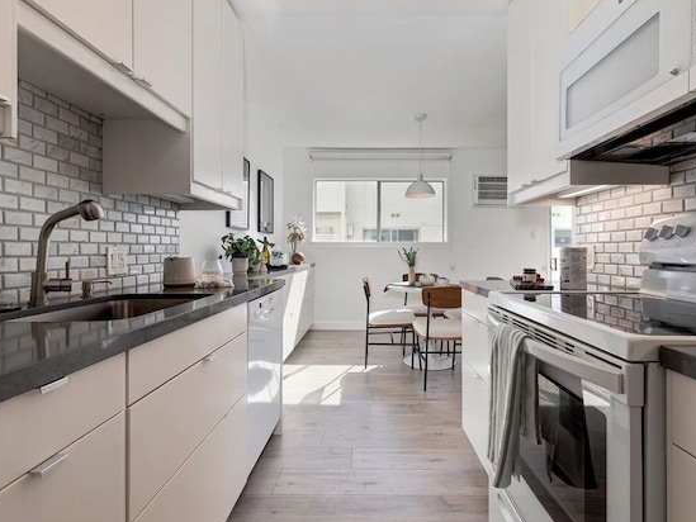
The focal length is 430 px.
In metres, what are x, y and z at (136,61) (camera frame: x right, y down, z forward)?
(-0.70, -0.66, 1.44)

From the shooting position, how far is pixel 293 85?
12.5ft

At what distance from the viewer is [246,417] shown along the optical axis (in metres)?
1.84

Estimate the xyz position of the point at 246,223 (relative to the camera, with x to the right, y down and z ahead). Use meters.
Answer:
(-0.93, -0.34, 3.98)

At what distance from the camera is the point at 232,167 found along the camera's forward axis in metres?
2.53

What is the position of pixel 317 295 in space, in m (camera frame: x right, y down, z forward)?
(-0.42, 0.49, 6.02)

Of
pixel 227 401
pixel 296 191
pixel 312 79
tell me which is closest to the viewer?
pixel 227 401

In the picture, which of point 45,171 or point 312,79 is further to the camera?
point 312,79

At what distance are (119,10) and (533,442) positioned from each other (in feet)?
5.91

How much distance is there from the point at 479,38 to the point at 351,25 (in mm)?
895

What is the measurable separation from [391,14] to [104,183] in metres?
1.91

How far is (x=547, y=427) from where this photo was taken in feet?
3.78

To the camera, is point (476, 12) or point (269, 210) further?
point (269, 210)

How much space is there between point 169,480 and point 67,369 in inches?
22.0

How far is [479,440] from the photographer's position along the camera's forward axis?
1.92 m

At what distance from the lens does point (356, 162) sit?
5.99m

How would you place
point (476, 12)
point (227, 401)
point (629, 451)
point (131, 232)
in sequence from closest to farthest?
point (629, 451) → point (227, 401) → point (131, 232) → point (476, 12)

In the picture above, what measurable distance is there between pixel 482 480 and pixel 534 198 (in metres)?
1.41

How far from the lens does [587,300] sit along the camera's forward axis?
1.37m

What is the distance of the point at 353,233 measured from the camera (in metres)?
6.13

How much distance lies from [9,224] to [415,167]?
5.14 meters

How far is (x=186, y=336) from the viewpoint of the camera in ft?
3.99

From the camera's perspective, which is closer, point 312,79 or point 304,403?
point 304,403
